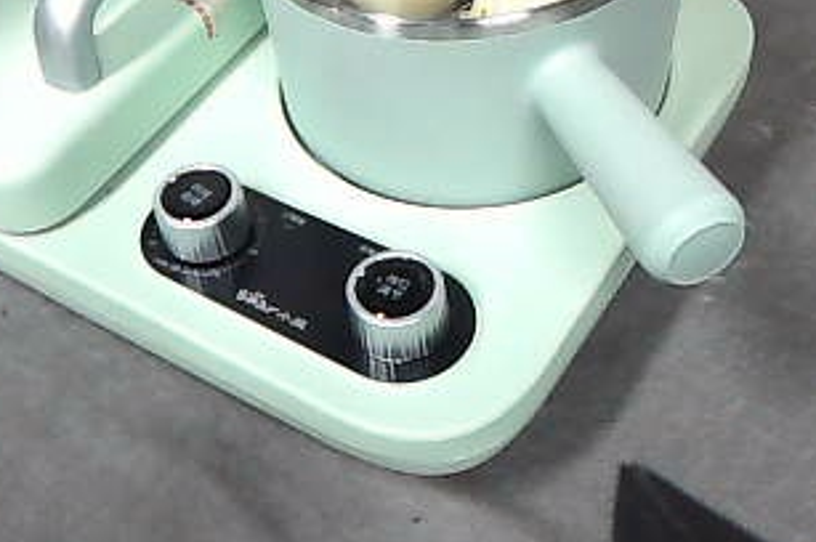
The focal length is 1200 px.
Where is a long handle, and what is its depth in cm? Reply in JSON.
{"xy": [673, 211], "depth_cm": 33.6}
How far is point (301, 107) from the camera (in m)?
0.444
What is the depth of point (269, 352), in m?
0.406
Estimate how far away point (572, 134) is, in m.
0.379
